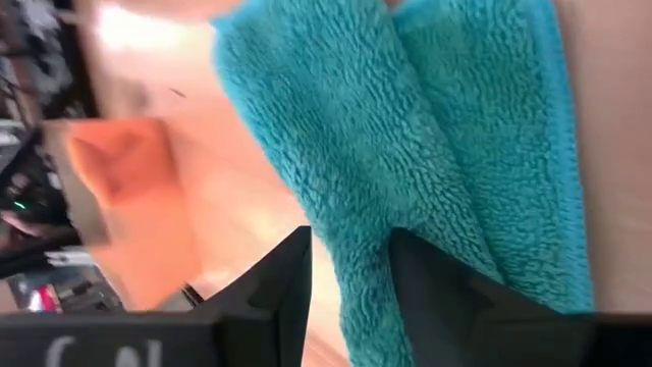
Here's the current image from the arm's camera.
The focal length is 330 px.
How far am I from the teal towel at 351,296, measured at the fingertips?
0.019 m
